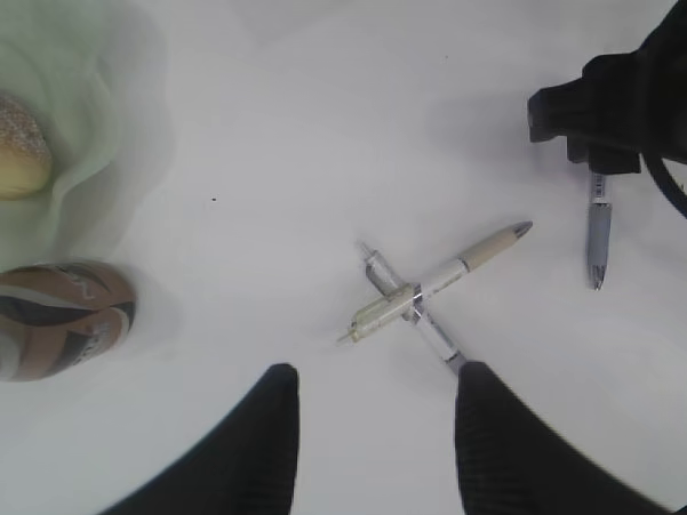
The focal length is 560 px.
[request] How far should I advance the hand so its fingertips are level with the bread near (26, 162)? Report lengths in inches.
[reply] ~8.2 in
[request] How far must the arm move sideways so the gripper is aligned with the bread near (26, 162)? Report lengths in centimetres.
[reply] 19.1 cm to the left
